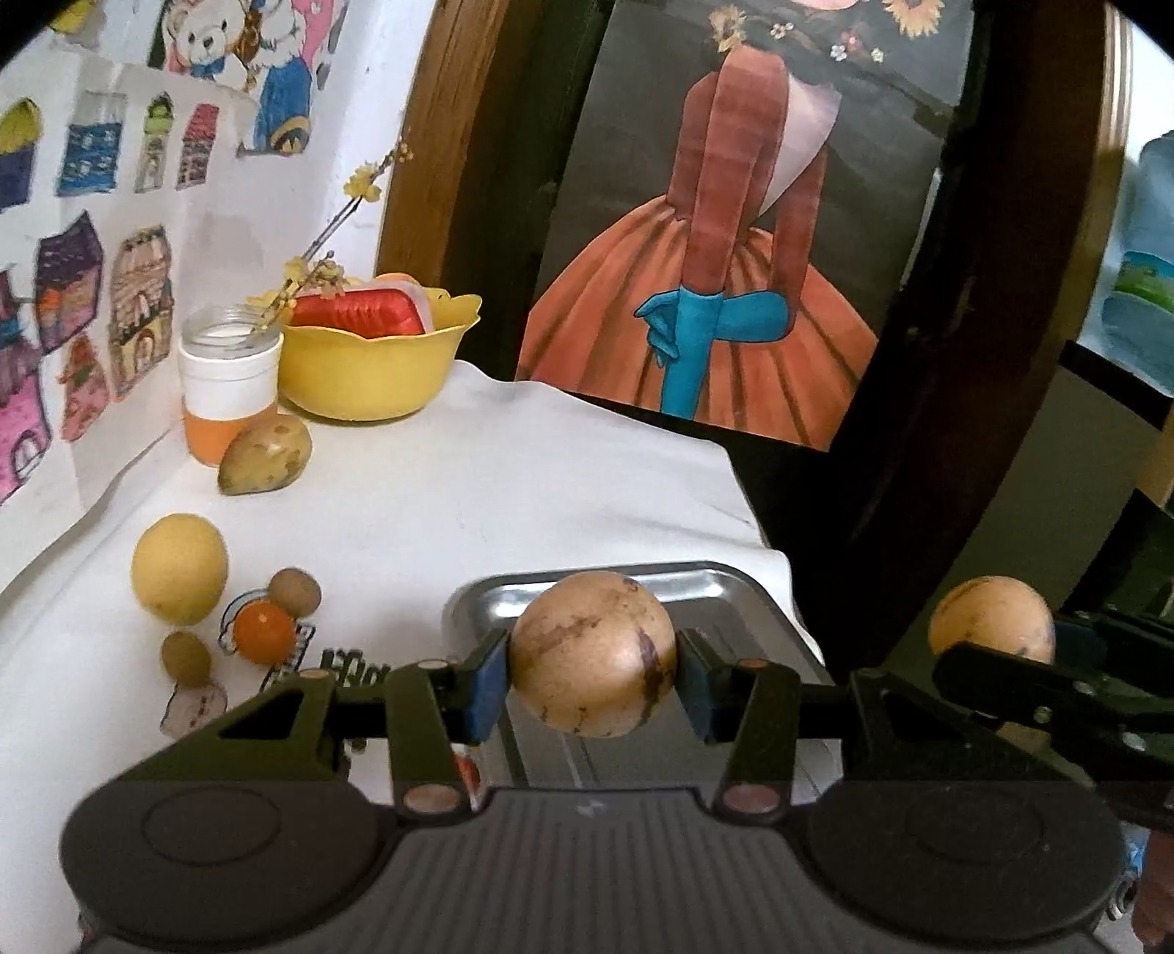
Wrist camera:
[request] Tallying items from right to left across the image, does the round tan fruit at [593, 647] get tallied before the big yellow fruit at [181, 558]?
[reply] yes
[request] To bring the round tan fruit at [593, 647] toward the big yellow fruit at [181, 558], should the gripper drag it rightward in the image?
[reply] no
